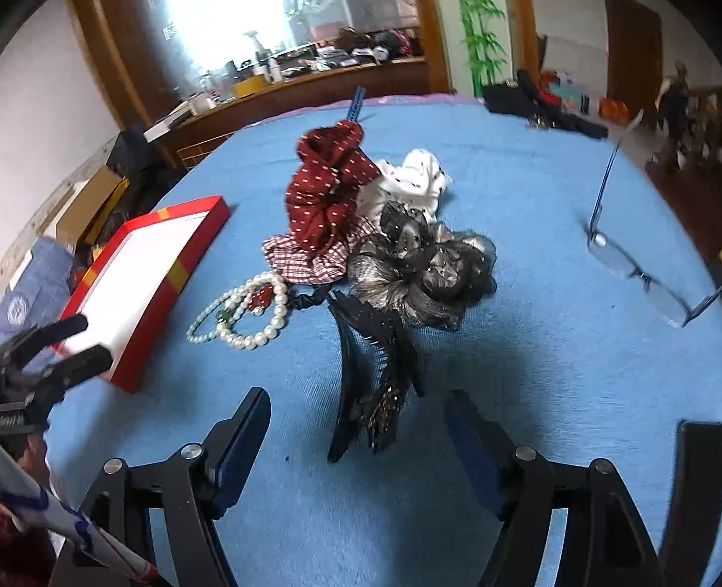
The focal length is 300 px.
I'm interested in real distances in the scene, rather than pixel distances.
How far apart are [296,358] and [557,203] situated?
297mm

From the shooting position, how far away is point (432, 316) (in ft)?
0.572

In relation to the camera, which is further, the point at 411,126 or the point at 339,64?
the point at 339,64

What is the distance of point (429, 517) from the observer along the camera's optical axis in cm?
11.8

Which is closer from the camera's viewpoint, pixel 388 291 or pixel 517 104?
pixel 388 291

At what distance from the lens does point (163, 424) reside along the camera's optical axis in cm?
18.2

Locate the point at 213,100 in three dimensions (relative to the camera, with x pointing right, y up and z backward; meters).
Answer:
(-0.507, 0.690, -0.775)

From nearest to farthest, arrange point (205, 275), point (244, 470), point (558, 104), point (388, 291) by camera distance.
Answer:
point (244, 470) → point (388, 291) → point (205, 275) → point (558, 104)

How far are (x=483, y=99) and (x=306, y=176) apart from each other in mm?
557

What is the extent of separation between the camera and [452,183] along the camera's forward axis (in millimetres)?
301

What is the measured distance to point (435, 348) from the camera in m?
0.183

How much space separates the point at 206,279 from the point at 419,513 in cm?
28.5

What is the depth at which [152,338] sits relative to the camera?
240 millimetres

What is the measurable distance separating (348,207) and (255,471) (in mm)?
189

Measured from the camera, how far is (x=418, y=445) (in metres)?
0.146

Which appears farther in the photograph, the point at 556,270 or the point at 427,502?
the point at 556,270

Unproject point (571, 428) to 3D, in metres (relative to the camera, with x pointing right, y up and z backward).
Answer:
(0.126, -0.077, -0.128)

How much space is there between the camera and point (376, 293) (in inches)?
7.58

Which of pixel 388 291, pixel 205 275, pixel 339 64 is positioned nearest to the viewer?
pixel 388 291

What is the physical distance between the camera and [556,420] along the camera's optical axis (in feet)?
0.440

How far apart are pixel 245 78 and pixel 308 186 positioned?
0.954m

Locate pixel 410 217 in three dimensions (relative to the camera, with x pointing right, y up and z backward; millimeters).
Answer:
(32, 49, -184)

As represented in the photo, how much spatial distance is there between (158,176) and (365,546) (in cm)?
149.7
